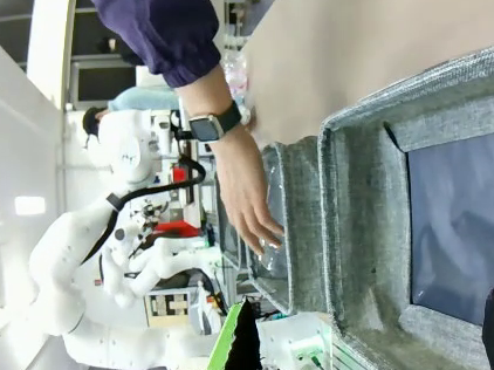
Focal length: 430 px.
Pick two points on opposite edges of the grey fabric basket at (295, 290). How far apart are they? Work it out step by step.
Real size ~ 21.7 cm
Opposite edges: (278, 145), (288, 314)
Apparent size = sqrt((288 - 278)**2 + (314 - 145)**2) = 169 px
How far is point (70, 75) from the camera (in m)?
5.39
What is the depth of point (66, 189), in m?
5.42
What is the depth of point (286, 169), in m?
0.50
